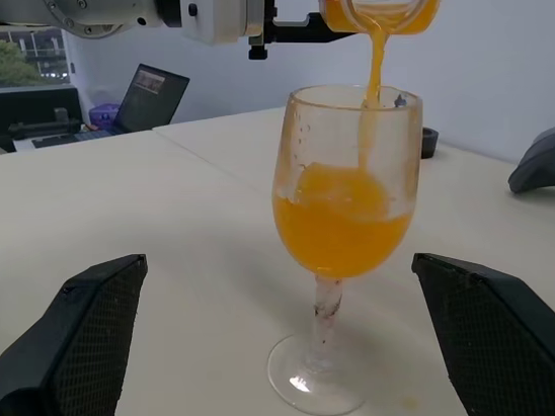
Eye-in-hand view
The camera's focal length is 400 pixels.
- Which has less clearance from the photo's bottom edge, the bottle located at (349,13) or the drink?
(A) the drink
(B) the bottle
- A
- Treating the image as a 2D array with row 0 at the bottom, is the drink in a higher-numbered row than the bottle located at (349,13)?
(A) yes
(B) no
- B
